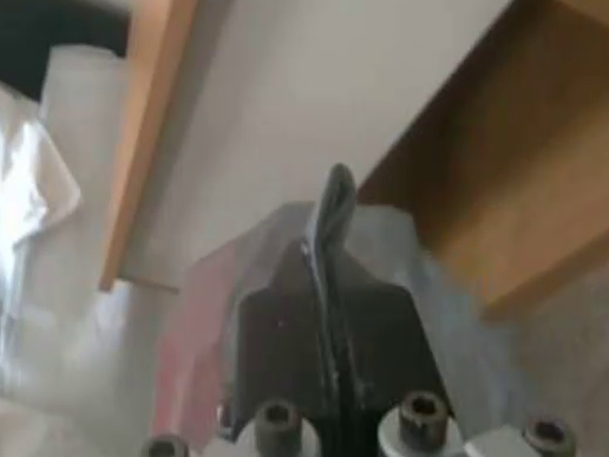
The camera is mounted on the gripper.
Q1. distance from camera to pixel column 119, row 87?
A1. About 71.6 centimetres.

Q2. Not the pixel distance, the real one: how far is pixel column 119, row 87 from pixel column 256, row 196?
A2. About 35.9 centimetres.

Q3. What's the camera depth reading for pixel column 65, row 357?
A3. About 57.9 centimetres.

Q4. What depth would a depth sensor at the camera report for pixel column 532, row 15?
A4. About 63.0 centimetres.

